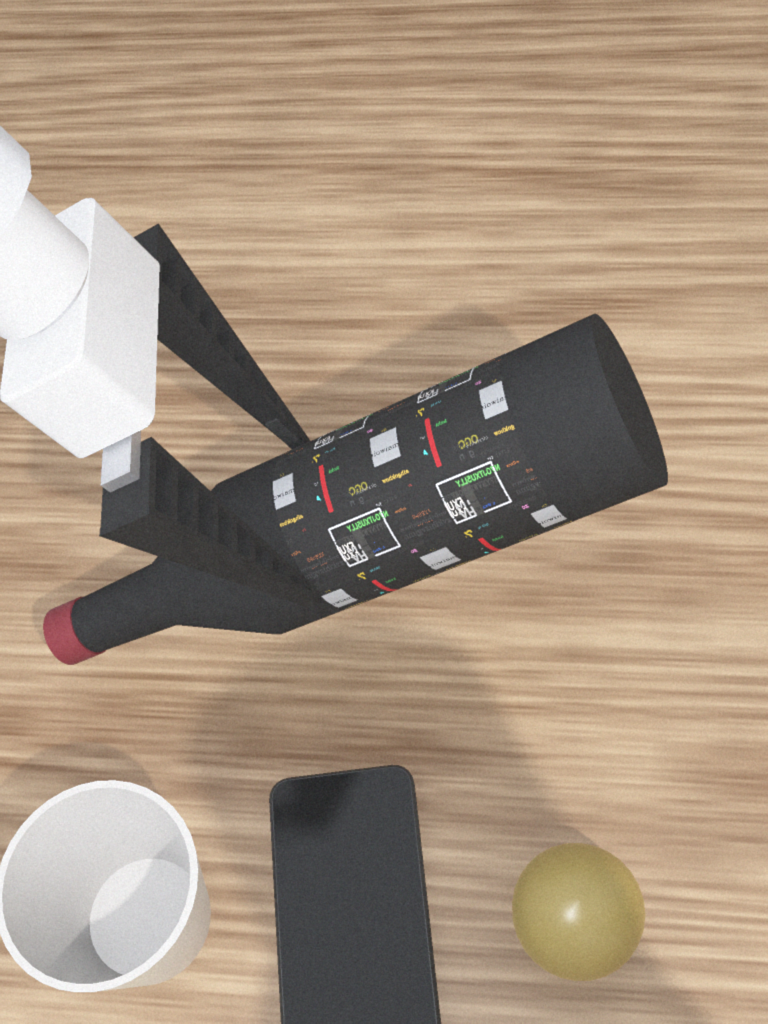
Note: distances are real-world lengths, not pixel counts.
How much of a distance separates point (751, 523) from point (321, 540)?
0.250 metres

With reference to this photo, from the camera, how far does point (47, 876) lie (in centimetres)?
54.1

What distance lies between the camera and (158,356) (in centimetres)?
73.1

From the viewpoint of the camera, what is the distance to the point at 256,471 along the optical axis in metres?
0.548

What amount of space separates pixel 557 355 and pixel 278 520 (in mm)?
136

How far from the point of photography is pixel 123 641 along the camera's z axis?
0.595 metres

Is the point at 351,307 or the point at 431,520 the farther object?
the point at 351,307

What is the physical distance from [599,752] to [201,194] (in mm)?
433

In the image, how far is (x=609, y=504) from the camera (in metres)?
0.501

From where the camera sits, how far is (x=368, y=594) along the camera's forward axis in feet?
1.764

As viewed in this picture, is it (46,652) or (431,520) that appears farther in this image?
(46,652)

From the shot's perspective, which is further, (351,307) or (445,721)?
(351,307)

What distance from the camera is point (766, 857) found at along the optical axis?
56.3 centimetres

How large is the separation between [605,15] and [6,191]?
1.875ft

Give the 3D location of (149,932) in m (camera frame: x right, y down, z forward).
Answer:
(-0.108, 0.194, 0.570)

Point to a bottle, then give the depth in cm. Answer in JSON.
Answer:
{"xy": [408, 493], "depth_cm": 50.2}

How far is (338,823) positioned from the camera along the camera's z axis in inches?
22.88

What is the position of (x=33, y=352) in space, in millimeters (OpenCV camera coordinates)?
(-118, -54, 417)
